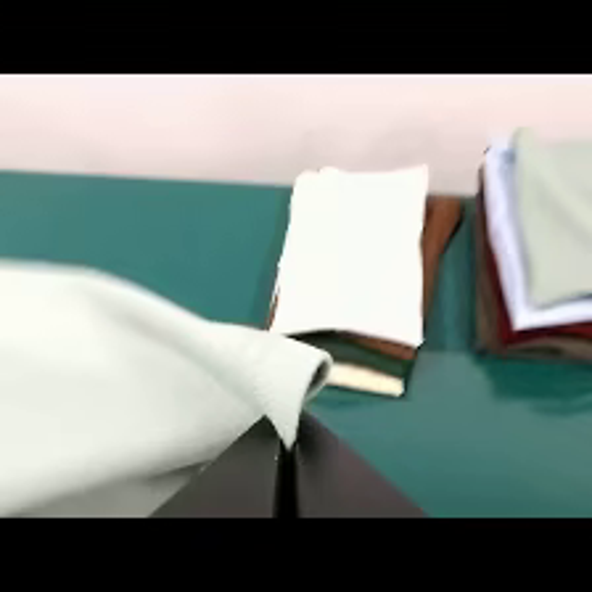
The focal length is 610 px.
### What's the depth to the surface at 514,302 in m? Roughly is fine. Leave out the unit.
0.69

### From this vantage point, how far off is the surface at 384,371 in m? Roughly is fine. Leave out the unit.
0.71

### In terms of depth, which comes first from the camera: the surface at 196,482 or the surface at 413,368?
surface at 196,482

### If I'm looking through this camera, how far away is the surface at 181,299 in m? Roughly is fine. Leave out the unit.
0.76

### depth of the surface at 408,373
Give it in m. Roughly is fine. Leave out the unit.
0.72

